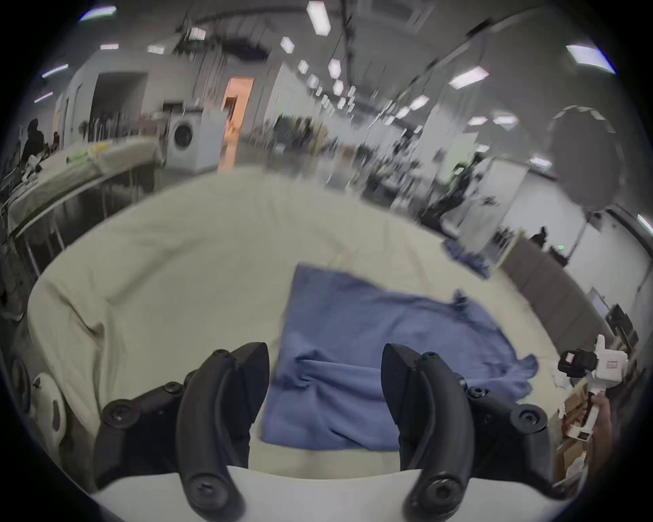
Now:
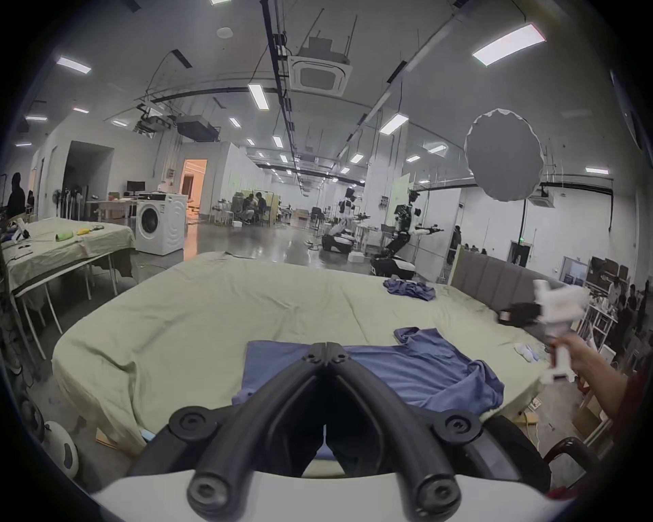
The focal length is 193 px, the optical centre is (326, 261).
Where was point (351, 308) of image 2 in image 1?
[415, 265]
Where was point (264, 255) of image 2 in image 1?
[304, 181]
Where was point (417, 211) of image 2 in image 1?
[478, 177]
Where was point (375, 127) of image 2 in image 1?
[445, 76]
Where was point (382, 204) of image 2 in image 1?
[436, 158]
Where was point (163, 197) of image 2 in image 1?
[200, 112]
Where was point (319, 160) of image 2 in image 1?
[376, 97]
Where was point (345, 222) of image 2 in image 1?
[395, 167]
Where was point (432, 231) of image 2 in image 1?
[487, 203]
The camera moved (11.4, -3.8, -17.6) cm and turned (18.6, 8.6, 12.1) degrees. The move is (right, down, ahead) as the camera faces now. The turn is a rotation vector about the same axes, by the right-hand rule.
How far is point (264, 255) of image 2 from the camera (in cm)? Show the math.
Match in image 1: (304, 181)
Lens distortion: small
Corrected for the turn = (304, 181) rotated by (-18.6, -8.6, -12.1) degrees = (267, 255)
Shift in x = 267 - 264 = 3 px, too small to triangulate
Depth by eye ≈ 325.8 cm
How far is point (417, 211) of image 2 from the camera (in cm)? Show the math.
Match in image 1: (478, 177)
Lens distortion: too large to triangulate
Depth by eye ≈ 265.7 cm
